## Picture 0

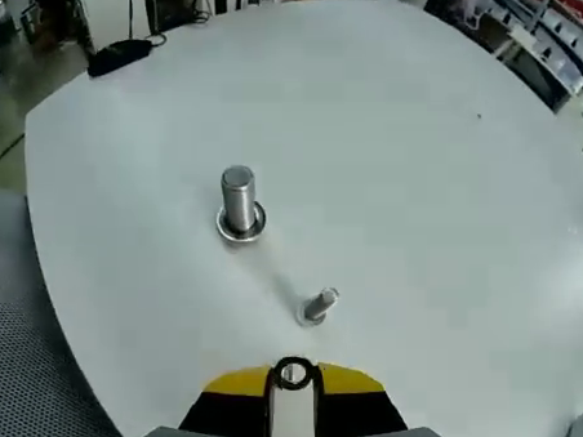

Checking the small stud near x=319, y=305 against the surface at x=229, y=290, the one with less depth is the small stud near x=319, y=305.
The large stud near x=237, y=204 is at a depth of 16 centimeters.
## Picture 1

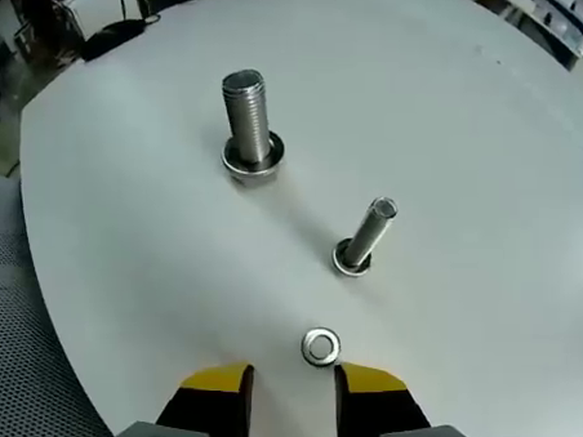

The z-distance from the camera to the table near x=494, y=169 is 18 centimeters.
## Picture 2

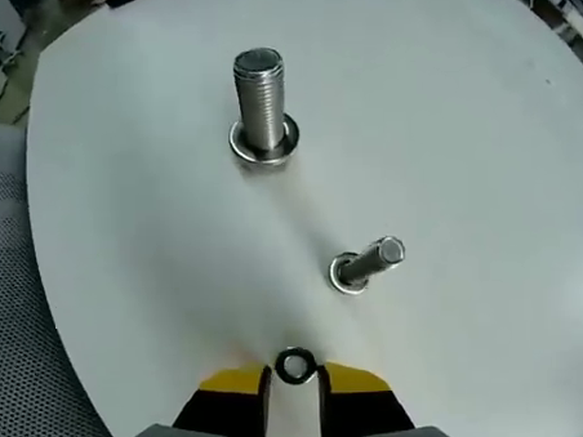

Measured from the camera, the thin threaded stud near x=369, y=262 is 9 centimeters away.
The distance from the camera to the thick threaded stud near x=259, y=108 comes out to 11 centimeters.
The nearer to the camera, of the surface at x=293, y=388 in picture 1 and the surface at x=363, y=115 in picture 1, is the surface at x=293, y=388 in picture 1.
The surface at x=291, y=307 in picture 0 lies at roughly 19 centimeters from the camera.
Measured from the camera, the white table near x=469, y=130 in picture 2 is 17 centimeters away.
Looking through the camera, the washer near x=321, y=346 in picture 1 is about 12 centimeters away.
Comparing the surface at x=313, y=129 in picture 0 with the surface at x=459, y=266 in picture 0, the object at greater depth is the surface at x=313, y=129 in picture 0.
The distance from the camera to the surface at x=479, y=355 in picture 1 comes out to 12 centimeters.
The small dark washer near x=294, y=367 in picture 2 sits 12 centimeters from the camera.
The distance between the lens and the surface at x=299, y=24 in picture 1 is 28 centimeters.
